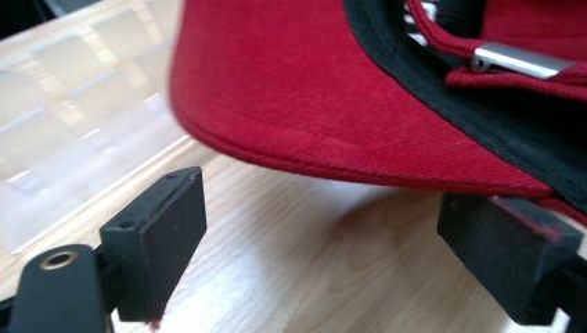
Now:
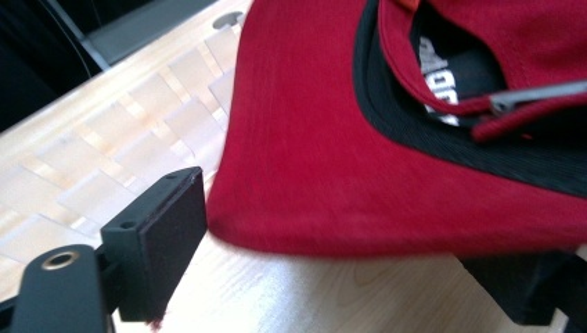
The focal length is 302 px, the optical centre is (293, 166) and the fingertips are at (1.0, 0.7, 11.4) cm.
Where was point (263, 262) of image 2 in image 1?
[243, 238]
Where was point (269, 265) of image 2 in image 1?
[250, 241]
